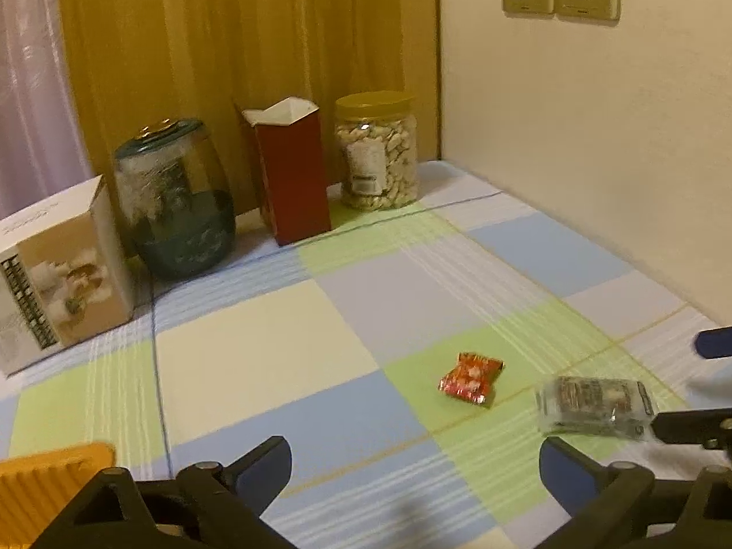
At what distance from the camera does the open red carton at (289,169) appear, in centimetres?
41 cm
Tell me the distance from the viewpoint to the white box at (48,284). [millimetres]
303 mm
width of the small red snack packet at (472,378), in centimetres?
3 cm
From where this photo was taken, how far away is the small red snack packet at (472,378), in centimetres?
29 cm
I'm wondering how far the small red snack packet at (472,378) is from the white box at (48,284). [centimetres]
40 cm
